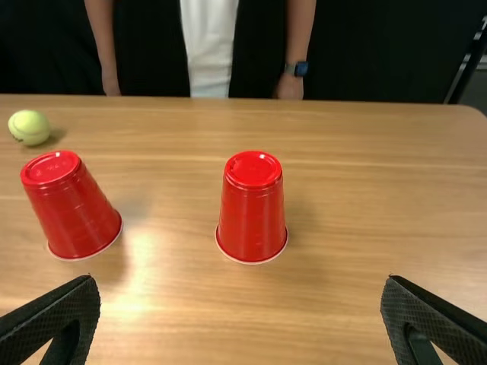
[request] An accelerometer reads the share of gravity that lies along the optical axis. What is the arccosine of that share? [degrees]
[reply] 48
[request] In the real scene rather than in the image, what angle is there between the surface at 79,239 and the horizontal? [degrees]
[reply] 78
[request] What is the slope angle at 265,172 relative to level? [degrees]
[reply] 3
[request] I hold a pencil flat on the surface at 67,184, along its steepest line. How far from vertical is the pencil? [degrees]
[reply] 8
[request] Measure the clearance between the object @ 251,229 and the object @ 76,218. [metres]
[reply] 0.127
